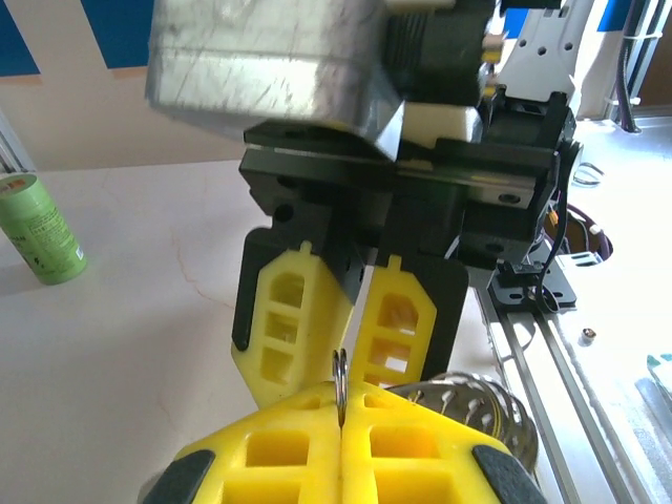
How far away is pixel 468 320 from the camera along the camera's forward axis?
0.355 metres

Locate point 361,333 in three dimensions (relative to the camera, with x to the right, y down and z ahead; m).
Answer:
(0.007, 0.023, 0.114)

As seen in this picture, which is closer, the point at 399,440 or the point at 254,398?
the point at 399,440

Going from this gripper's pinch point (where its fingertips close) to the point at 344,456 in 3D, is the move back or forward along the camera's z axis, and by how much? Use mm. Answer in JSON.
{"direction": "back", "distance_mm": 30}

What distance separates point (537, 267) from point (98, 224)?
51.2 centimetres

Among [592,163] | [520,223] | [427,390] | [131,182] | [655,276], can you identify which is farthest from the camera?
[131,182]

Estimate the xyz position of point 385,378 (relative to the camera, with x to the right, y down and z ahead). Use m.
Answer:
(0.013, 0.035, 0.112)

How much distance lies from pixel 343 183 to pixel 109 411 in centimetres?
29.8

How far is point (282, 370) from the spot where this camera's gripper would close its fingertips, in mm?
37

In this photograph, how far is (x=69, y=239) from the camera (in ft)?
1.413

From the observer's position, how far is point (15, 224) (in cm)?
38.6

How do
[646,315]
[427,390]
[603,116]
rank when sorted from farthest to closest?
[603,116] → [646,315] → [427,390]

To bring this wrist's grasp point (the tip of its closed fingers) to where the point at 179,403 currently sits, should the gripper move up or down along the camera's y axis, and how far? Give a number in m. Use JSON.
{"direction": "down", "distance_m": 0.082}

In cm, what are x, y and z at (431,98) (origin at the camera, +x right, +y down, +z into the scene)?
(1.8, -2.9, 7.7)

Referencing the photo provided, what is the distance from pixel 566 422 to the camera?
0.280 m

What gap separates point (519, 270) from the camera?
1.248 ft

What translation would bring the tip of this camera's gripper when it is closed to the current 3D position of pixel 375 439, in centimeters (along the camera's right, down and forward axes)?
(0.5, -0.2, -2.3)

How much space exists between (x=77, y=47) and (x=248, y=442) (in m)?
0.756

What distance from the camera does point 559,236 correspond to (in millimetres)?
340

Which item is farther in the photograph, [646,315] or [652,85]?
[652,85]

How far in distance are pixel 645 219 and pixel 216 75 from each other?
51.6cm

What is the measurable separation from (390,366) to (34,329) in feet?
1.345

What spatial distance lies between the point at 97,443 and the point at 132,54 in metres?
0.569

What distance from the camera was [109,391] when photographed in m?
0.327

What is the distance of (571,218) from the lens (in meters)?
0.441

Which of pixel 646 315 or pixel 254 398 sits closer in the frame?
pixel 254 398

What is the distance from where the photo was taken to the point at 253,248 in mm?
125
